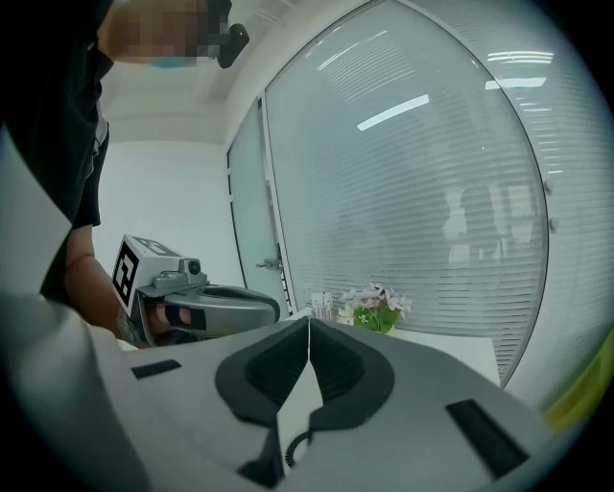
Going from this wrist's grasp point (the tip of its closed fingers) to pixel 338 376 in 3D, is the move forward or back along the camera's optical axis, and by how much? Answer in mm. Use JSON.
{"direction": "back", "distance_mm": 42}

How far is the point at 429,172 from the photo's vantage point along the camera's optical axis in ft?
1.078

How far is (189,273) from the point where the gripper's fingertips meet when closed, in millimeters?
134

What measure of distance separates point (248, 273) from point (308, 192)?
3.497 feet

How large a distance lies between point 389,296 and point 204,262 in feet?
5.313

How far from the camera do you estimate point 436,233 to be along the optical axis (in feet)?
1.137

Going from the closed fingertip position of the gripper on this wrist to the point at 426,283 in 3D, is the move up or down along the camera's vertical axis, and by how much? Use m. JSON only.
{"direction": "down", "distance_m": 0.073}

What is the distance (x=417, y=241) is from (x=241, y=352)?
506 mm

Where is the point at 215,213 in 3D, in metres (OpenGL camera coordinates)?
(-1.031, 0.342, -1.427)

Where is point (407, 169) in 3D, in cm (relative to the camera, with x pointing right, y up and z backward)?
(30.9, 23.5, -37.3)

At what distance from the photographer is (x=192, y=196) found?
49.85 inches

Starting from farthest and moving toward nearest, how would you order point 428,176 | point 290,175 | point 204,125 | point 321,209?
point 204,125 → point 290,175 → point 321,209 → point 428,176

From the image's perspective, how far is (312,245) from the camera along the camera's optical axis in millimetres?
711

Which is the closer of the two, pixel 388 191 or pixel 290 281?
pixel 388 191

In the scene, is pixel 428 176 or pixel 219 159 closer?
pixel 428 176

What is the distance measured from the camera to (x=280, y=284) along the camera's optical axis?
915 millimetres

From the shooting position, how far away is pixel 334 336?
7.8 centimetres

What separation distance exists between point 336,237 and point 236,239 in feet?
4.342

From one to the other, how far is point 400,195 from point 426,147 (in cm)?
17.3

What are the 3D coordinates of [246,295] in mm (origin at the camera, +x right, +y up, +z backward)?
(-66, -54, -143)

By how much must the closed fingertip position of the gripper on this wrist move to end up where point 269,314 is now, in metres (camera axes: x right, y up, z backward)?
(-0.027, -0.007, -0.008)

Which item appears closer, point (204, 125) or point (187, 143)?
point (187, 143)

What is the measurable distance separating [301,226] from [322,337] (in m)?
0.680

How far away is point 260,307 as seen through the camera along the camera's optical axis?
0.371ft

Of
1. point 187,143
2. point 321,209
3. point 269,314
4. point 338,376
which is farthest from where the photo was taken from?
point 187,143

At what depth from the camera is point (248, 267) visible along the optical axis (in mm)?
1350

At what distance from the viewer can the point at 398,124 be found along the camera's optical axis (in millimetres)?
348
